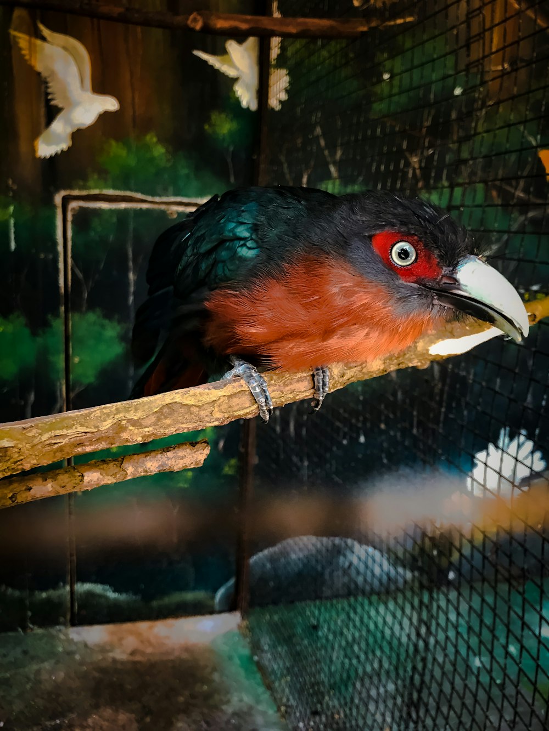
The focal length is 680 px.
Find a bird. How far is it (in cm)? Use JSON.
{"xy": [307, 285], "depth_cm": 39.8}
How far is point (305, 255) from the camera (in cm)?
40.4
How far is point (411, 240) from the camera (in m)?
0.388
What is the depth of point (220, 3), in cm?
56.8
